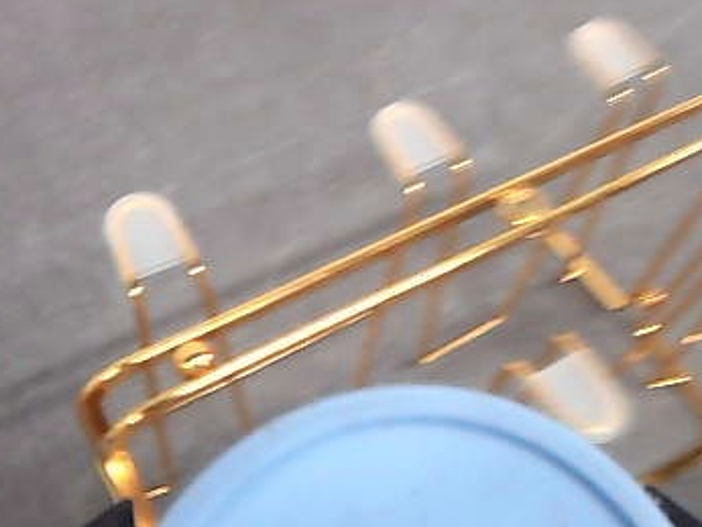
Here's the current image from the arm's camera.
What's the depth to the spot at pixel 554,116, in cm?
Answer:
48.5 cm
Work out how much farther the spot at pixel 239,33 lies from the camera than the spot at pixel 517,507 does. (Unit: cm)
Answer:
41.2 cm
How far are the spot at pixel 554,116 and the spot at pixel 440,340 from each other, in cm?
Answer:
15.2 cm
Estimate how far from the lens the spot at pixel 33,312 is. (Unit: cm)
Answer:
40.3 cm
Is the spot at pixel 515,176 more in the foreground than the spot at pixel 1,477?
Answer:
No
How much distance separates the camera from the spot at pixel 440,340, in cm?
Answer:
40.7 cm
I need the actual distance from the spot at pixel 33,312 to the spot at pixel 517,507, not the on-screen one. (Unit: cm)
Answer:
34.9 cm
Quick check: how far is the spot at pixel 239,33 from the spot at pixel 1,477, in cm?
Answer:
25.9 cm
